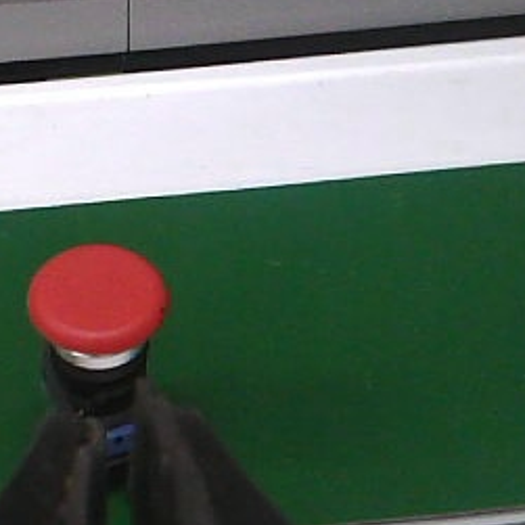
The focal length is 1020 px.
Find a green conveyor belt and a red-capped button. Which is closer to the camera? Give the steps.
Green conveyor belt: pixel (486, 337), depth ~ 36.1 cm
Red-capped button: pixel (97, 295), depth ~ 29.7 cm
Depths: 29.7 < 36.1
Closer: red-capped button
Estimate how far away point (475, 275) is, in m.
0.381
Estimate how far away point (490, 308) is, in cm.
37.1
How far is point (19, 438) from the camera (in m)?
0.339
